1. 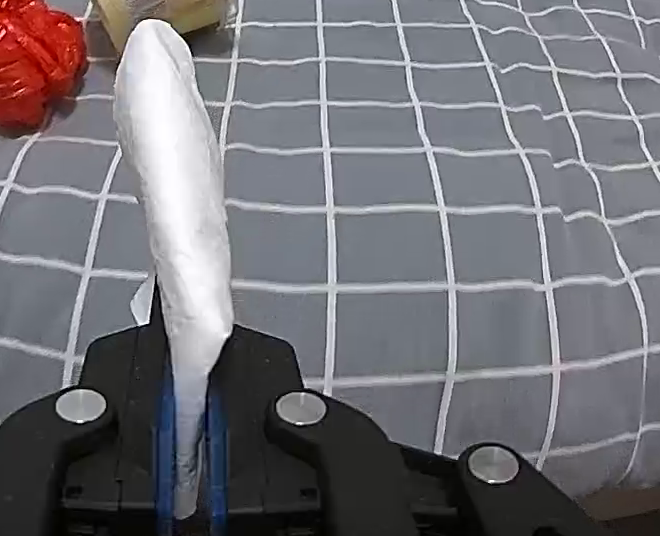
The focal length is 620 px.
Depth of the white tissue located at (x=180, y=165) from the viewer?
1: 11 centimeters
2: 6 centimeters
1
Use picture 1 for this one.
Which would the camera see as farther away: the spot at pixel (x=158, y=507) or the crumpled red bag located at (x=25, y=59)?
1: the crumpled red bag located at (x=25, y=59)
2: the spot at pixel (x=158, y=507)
1
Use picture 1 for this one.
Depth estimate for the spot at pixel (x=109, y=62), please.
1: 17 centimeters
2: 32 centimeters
2
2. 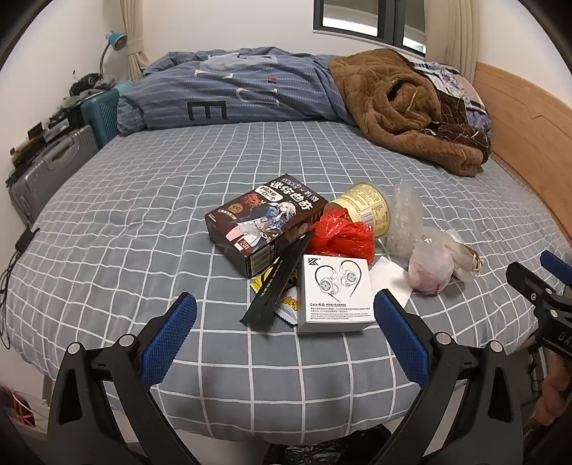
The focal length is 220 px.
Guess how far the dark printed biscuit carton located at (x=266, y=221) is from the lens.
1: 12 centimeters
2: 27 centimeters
2
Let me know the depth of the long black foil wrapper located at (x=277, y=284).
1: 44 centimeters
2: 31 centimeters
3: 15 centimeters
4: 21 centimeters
4
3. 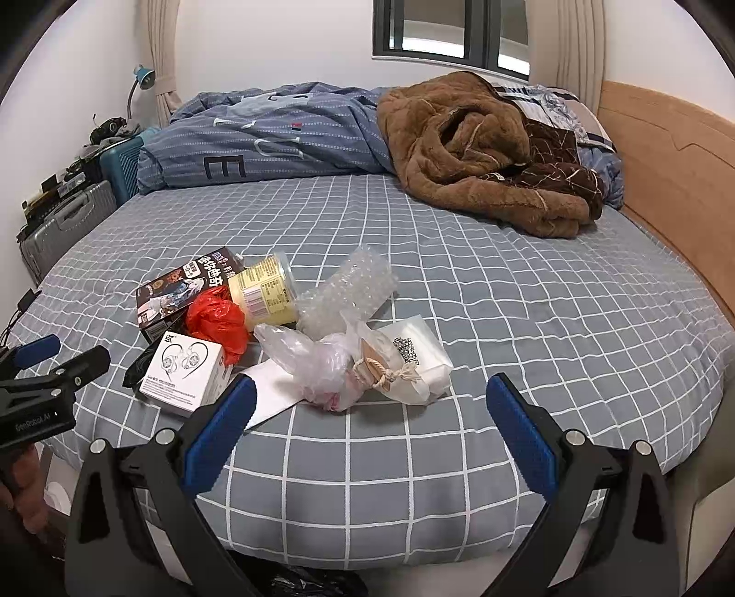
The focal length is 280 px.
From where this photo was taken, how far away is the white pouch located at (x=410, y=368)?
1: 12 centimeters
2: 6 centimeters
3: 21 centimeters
3
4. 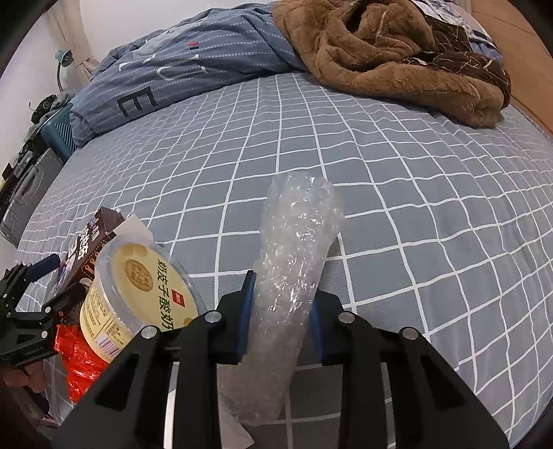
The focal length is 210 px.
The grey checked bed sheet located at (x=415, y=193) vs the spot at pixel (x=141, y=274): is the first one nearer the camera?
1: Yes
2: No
2
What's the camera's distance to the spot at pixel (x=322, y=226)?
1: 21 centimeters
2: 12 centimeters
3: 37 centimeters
2
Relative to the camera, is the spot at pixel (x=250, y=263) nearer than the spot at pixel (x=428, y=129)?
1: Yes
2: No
1
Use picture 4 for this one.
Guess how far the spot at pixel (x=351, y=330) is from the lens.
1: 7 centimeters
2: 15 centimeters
1
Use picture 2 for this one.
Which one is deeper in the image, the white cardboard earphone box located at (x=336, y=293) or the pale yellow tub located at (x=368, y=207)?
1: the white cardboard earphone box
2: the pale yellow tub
2
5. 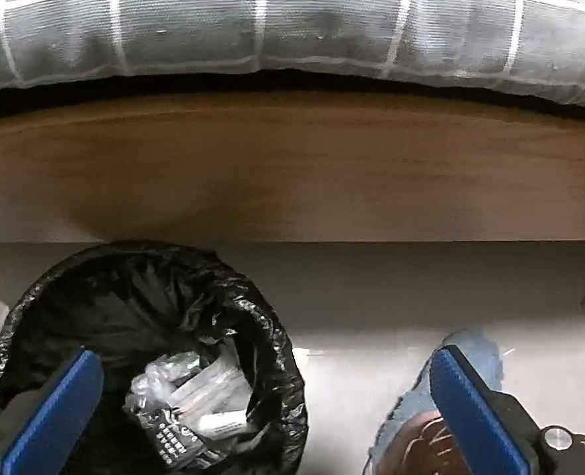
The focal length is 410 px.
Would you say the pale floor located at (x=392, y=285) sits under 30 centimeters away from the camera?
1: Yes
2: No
2
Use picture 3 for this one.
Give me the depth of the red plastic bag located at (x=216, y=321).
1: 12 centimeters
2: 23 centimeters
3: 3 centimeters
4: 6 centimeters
2
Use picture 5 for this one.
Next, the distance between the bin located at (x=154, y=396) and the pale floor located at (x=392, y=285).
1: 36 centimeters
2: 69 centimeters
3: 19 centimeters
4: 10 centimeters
1
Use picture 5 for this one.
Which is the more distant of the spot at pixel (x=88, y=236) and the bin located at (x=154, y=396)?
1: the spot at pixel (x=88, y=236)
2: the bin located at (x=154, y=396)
2
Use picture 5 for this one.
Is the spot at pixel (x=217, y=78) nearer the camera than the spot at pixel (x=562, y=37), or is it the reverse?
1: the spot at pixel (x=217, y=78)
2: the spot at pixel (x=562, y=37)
2
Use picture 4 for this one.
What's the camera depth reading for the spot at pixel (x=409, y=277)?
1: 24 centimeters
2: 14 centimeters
2
